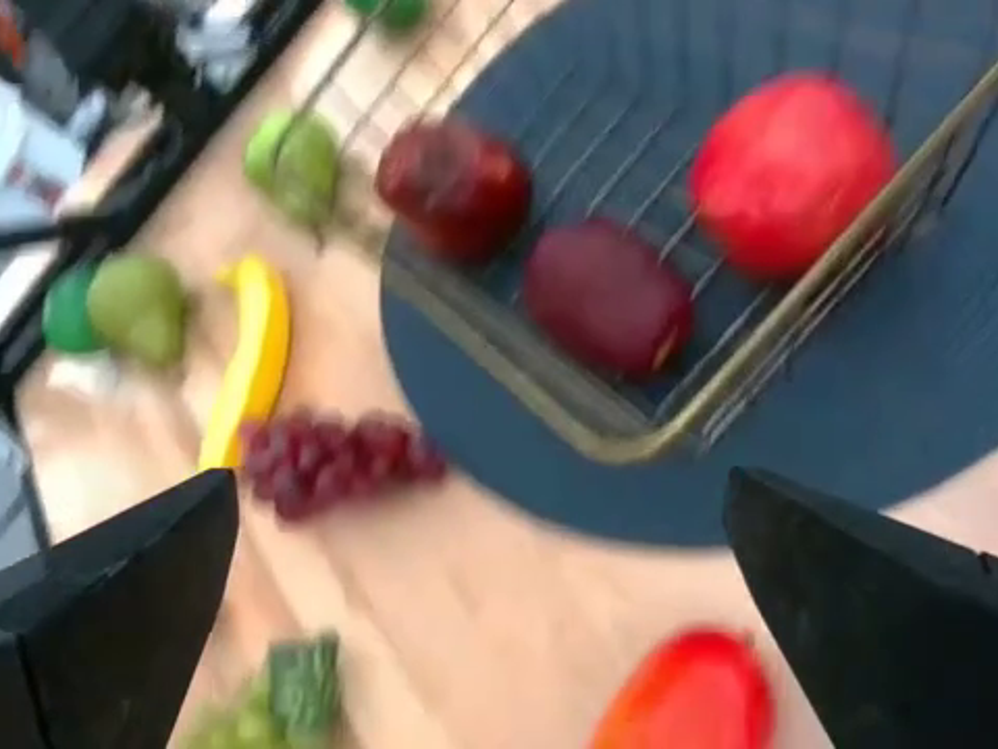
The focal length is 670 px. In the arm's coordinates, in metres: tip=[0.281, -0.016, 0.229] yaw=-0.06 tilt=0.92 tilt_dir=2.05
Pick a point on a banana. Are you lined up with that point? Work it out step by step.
Banana: at (256, 367)
Where the gripper would land if lowered vertically: (740, 594)
Offset right in the picture ≈ -0.281 m
Offset up in the picture ≈ 0.161 m
Picture right, in the arm's axes = (cos(yaw), sin(yaw)) = (cos(-0.06), sin(-0.06)) = (0.998, -0.060)
Picture up, in the arm's axes = (-sin(yaw), cos(yaw)) = (0.060, 0.998)
Move = offset right × picture right + offset up × picture up = -0.281 × (0.998, -0.060) + 0.161 × (0.060, 0.998) = (-0.271, 0.178) m
Target = tip + move = (0.281, -0.016) + (-0.271, 0.178) = (0.010, 0.162) m
Distance to move = √((-0.271)² + 0.178²) = 0.324 m
Lined up (within 0.02 m)? 0.324 ≥ 0.02, so no
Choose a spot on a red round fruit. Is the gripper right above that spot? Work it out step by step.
Red round fruit: at (793, 169)
Where the gripper would land if lowered vertically: (740, 594)
Offset right in the picture ≈ 0.058 m
Offset up in the picture ≈ 0.159 m
Picture right, in the arm's axes = (cos(yaw), sin(yaw)) = (cos(-0.06), sin(-0.06)) = (0.998, -0.060)
Picture up, in the arm's axes = (-sin(yaw), cos(yaw)) = (0.060, 0.998)
Move = offset right × picture right + offset up × picture up = 0.058 × (0.998, -0.060) + 0.159 × (0.060, 0.998) = (0.067, 0.155) m
Target = tip + move = (0.281, -0.016) + (0.067, 0.155) = (0.348, 0.139) m
Distance to move = √(0.067² + 0.155²) = 0.169 m
Lined up (within 0.02 m)? 0.169 ≥ 0.02, so no
